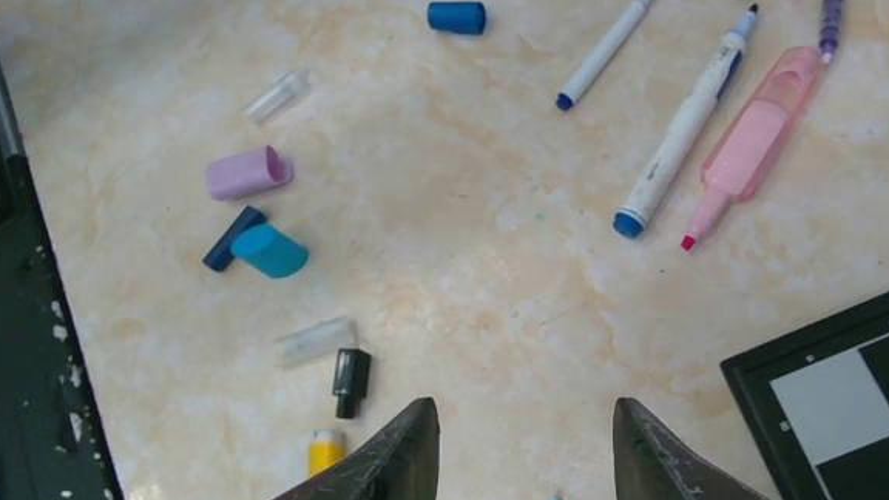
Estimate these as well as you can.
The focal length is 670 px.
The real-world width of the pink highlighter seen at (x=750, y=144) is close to 2.6 cm.
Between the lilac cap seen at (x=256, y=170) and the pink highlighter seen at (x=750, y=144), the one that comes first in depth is the pink highlighter.
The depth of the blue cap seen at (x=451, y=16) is 37.1 cm.
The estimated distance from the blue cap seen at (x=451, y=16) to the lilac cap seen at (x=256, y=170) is 13.7 cm.
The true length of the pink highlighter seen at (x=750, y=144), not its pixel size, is 11.5 cm.
